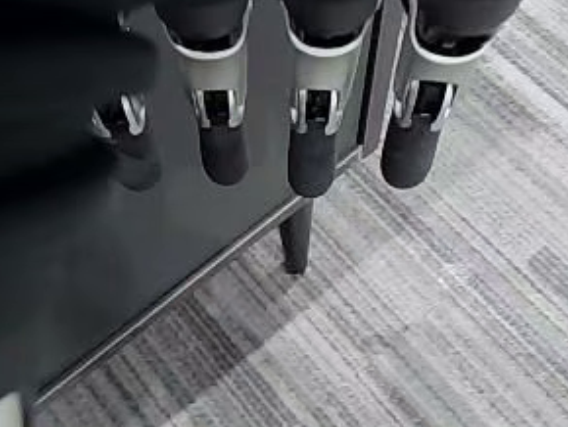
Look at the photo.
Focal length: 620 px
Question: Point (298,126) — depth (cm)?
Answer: 18.5

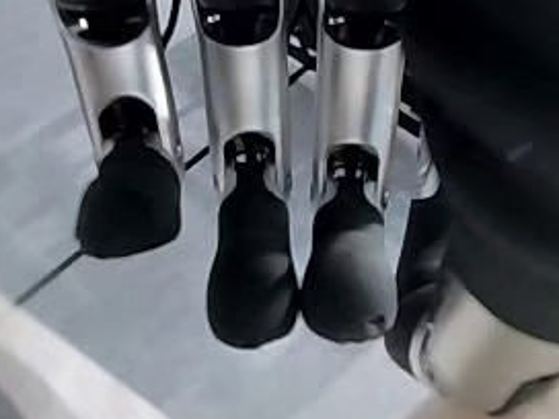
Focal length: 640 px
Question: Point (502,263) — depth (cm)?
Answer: 6.7

